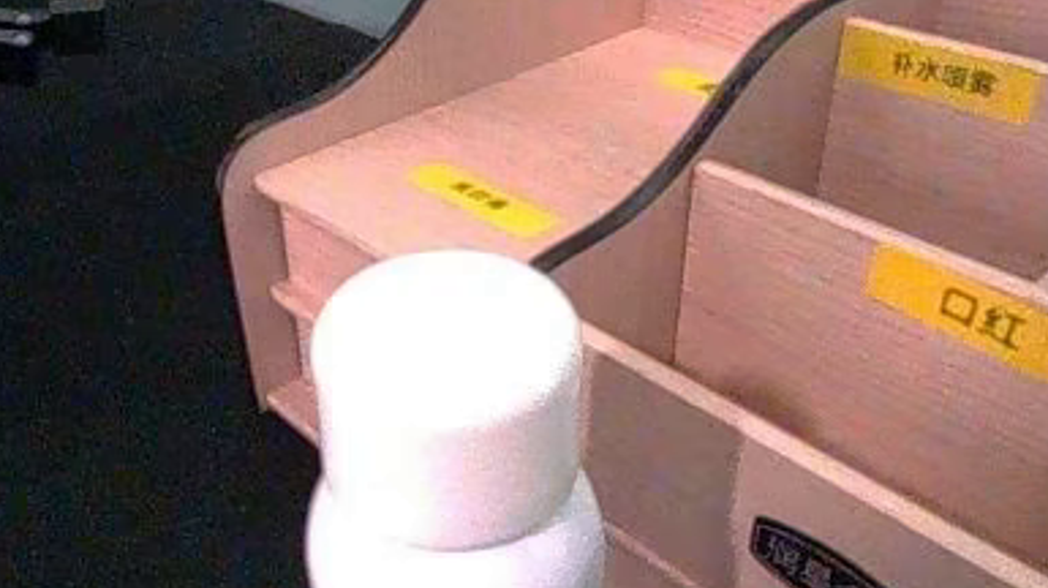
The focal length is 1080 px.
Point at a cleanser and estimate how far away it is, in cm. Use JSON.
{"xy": [453, 545], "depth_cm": 13.9}
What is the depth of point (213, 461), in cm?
33.5
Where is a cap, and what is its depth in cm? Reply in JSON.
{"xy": [447, 363], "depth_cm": 13.4}
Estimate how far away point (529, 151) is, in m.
0.318
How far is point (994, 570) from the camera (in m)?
0.168
